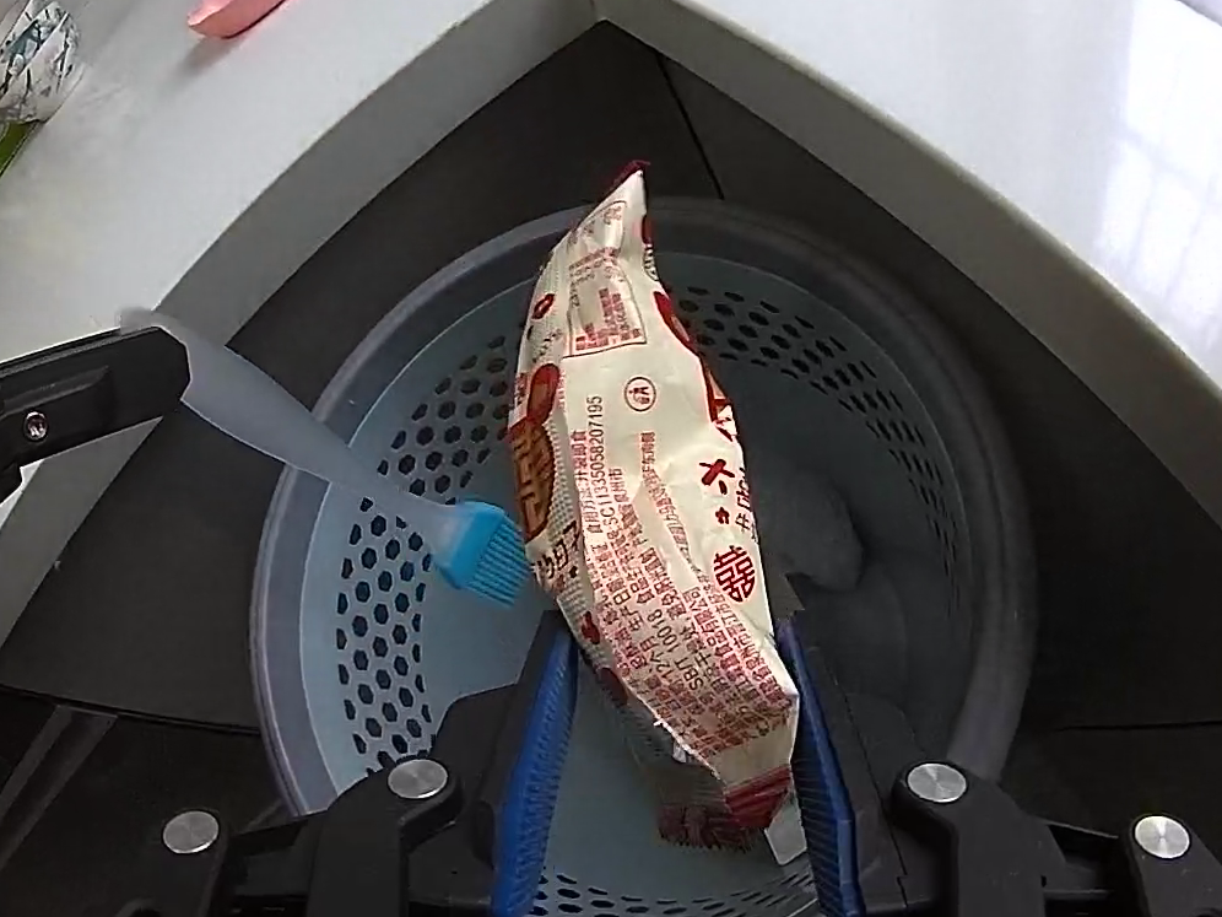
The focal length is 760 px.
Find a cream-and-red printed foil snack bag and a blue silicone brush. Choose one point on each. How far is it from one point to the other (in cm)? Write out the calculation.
Cream-and-red printed foil snack bag: pixel (633, 495), depth ≈ 11.1 cm
Blue silicone brush: pixel (238, 406), depth ≈ 14.9 cm
Difference across the image ≈ 9.3 cm
Depth difference = 14.9 − 11.1 = 3.8 cm
Total distance = √(difference across the image² + depth difference²) = √(9.3² + 3.8²) = 10.0 cm
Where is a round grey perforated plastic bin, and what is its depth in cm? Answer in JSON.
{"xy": [361, 594], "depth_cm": 29.6}
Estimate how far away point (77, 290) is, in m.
0.264
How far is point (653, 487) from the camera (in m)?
0.112
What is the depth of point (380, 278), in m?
0.286
